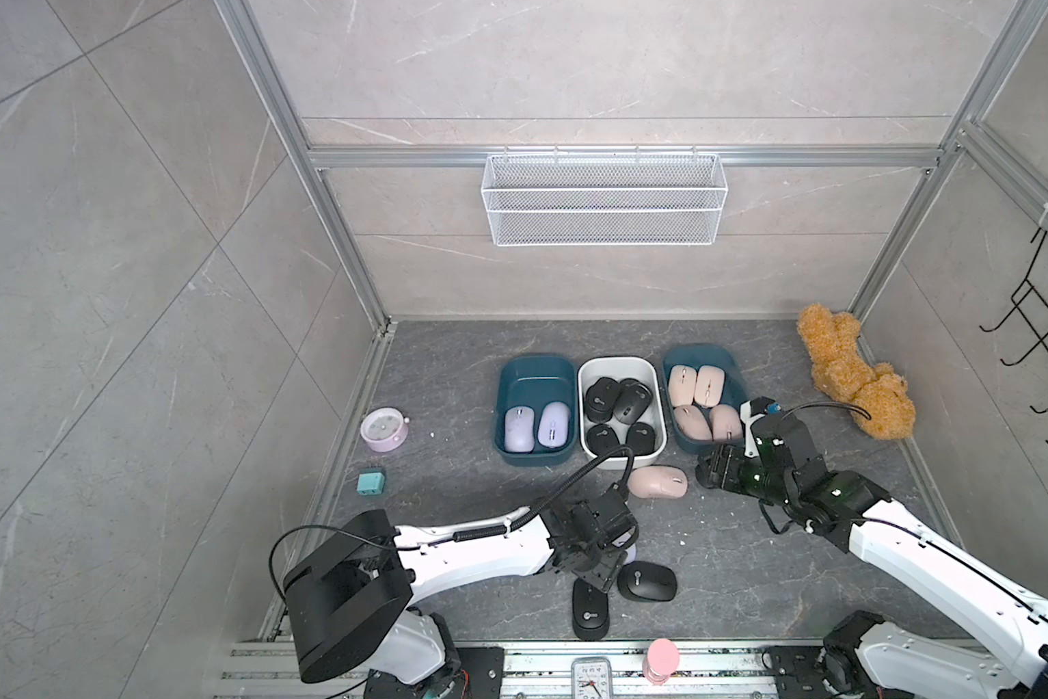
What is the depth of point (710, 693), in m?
0.743
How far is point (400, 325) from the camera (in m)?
1.228
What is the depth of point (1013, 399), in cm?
82.4
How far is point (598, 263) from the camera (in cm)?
114.5
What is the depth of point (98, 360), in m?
0.563
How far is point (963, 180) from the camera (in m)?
0.930
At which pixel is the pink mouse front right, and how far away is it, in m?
(688, 418), 1.004 m
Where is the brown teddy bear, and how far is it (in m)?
(880, 400), 0.964 m
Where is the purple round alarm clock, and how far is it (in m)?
(385, 429), 1.004 m
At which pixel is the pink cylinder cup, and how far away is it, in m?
(662, 658), 0.689 m
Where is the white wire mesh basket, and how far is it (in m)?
(532, 205), 0.902 m
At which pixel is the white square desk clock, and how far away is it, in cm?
(593, 678), 73.3 cm
